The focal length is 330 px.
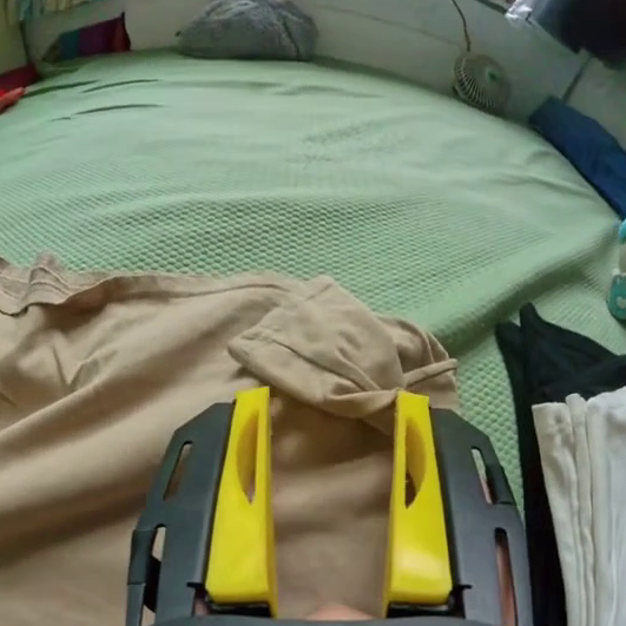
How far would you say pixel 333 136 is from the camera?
1.636 feet

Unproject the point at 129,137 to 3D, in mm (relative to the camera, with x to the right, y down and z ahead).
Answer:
(-261, -267, 417)

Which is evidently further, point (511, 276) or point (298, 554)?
point (511, 276)

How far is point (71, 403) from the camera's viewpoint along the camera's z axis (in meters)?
0.165

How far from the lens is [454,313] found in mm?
237

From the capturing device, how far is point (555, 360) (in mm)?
228

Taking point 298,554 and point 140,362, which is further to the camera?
point 140,362

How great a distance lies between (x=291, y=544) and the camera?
0.470 ft

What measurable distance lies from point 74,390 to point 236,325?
116mm

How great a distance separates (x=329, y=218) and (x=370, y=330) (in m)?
0.161

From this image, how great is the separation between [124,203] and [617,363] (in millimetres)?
507

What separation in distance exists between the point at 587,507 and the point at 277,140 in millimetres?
525

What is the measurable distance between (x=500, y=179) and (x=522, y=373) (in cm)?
46.1

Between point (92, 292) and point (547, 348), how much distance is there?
1.183 feet

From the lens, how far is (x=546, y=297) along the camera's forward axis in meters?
0.303

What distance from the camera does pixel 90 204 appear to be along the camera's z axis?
0.299 meters

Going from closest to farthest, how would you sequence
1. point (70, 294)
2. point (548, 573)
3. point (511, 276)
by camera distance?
point (548, 573)
point (70, 294)
point (511, 276)

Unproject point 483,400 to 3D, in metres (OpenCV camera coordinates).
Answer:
(0.125, 0.058, 0.212)

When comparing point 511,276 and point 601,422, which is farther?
point 511,276

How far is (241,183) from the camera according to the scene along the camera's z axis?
34.7 centimetres

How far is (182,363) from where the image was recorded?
195mm

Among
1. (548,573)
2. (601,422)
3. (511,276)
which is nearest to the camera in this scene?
(548,573)

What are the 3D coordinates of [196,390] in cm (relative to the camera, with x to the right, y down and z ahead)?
(-6.8, 4.2, 18.1)
